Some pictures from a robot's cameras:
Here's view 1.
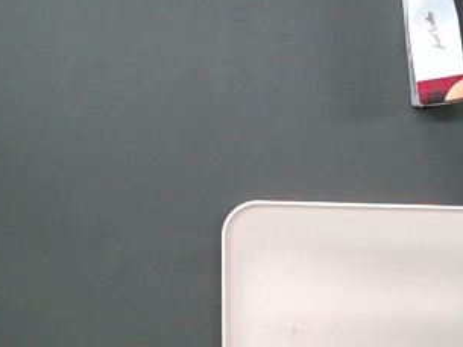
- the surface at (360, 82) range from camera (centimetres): 51.6
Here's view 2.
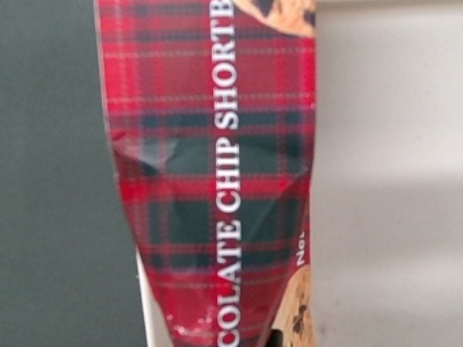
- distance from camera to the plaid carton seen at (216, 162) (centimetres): 7.8
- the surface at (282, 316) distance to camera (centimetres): 14.8
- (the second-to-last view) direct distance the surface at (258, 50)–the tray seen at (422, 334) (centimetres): 29.8
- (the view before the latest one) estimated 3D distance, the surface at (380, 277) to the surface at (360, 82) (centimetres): 17.8
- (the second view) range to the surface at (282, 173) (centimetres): 7.8
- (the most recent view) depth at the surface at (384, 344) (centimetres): 21.7
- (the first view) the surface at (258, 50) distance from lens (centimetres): 52.5
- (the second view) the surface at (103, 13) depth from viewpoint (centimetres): 7.7
